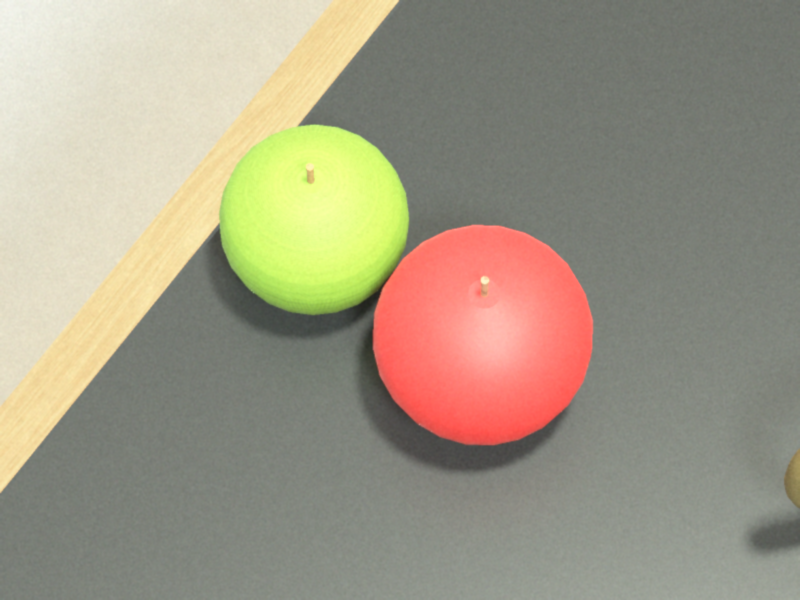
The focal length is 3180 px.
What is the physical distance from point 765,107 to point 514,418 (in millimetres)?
162

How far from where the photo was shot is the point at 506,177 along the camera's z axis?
107.0 cm

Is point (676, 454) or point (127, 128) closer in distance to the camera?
point (676, 454)

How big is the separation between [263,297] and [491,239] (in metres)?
0.081

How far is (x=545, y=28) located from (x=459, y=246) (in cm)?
12.9

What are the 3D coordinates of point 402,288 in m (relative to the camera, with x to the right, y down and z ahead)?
(0.001, -0.004, 0.993)

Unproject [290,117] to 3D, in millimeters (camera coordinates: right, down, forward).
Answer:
(-74, -123, 2142)

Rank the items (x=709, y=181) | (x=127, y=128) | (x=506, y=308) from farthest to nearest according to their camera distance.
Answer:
1. (x=127, y=128)
2. (x=709, y=181)
3. (x=506, y=308)

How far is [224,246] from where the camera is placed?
1.027 metres

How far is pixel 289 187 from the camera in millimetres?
1006

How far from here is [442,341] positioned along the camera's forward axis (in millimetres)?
980

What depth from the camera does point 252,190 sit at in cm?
101.1

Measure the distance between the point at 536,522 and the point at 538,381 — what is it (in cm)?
5.8

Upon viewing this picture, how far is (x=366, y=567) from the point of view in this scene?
1014 millimetres

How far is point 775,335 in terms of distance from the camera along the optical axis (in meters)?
1.045

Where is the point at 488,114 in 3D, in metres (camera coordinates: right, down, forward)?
(0.030, -0.063, 1.079)

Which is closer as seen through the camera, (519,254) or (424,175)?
(519,254)

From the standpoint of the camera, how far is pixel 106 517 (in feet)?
3.350

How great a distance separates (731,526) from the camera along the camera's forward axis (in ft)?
3.340

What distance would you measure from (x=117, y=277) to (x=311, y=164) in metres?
1.109

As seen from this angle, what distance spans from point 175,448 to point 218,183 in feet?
3.607

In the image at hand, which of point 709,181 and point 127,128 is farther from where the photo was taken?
point 127,128

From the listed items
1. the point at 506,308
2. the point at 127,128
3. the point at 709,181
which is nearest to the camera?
the point at 506,308
